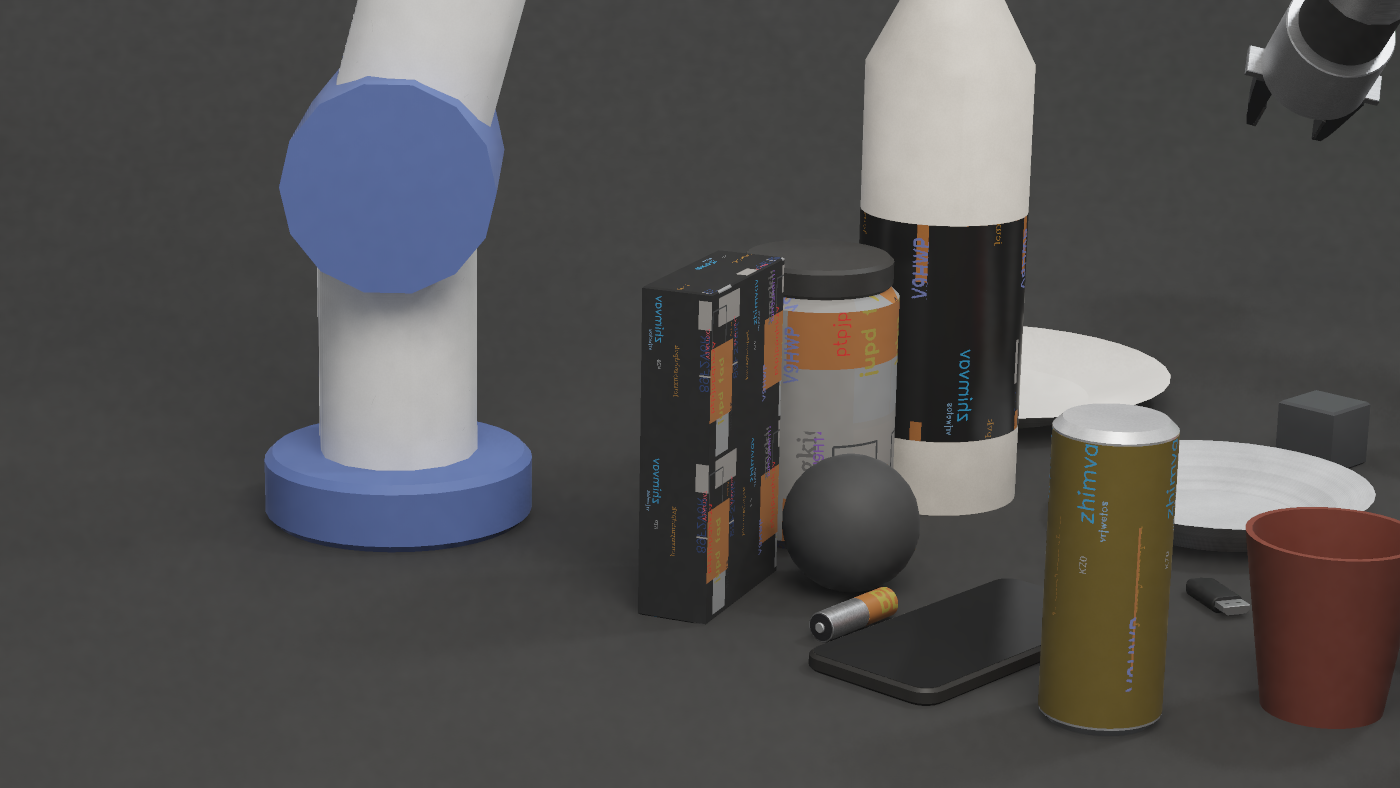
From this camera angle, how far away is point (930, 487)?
152.6 cm

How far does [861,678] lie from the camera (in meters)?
1.283

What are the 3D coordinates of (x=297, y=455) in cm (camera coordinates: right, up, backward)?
(-20.6, -3.1, -149.3)

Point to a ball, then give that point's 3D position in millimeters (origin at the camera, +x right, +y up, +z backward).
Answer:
[851, 523], at (71, -61, -1372)

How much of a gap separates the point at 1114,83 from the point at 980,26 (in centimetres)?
148.1

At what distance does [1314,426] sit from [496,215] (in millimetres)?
822

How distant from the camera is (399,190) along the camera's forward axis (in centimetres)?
141.5

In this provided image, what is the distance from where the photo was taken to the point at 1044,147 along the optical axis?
2.574 m

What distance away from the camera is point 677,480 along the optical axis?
1347mm

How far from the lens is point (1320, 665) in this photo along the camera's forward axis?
1.237m

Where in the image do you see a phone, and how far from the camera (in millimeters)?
[942, 645], 1315 millimeters

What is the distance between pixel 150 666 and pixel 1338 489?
24.86 inches

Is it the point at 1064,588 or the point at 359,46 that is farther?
the point at 359,46

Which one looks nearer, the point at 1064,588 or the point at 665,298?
the point at 1064,588

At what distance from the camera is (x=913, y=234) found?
149.4cm

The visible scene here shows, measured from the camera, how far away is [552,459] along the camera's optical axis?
1616 millimetres

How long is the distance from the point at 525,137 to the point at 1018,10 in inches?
40.92

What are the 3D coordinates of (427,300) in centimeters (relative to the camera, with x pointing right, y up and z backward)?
(-13.6, 4.7, -145.2)
